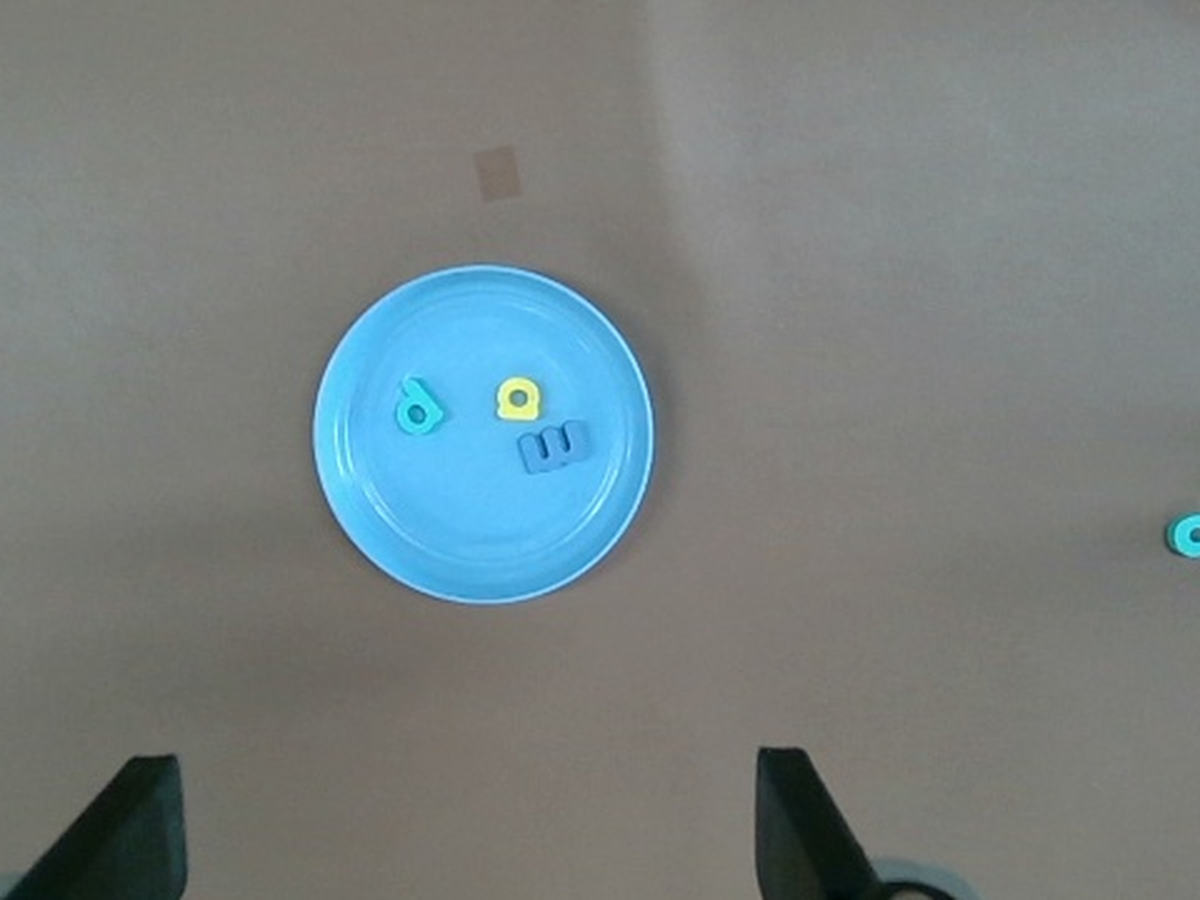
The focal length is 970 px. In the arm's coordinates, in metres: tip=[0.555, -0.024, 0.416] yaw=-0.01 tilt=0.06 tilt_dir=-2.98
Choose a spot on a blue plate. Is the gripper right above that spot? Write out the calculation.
Blue plate: at (481, 506)
Where the gripper would land: (557, 438)
Error right in the image ≈ -0.048 m
Error up in the image ≈ -0.040 m
Image right, in the arm's axes = (cos(yaw), sin(yaw)) = (cos(-0.01), sin(-0.01)) = (1.000, -0.010)
Image up, in the arm's axes = (-sin(yaw), cos(yaw)) = (0.010, 1.000)
Move = error right · image right + error up · image up = -0.048 · (1.000, -0.010) + (-0.040) · (0.010, 1.000) = (-0.048, -0.040) m
Target = tip + move = (0.555, -0.024) + (-0.048, -0.040) = (0.507, -0.064) m
Length of the move = √((-0.048)² + (-0.040)²) = 0.062 m
Lined up (within 0.02 m)? 0.062 ≥ 0.02, so no
